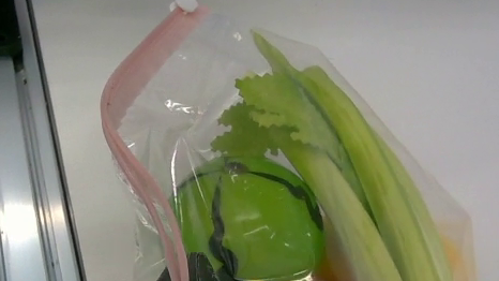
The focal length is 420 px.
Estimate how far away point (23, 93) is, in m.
0.32
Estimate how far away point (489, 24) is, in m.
0.54
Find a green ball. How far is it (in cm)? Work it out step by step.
Pixel: (247, 213)
Endpoints: (196, 171), (310, 277)
Size in the image = √((310 − 196)² + (277 − 171)²) = 156 px
Physical size ≈ 7.1 cm
Distance from the camera = focal length × physical size / size in the image = 420 × 7.1 / 156 = 19.1 cm
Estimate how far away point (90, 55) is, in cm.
35.9
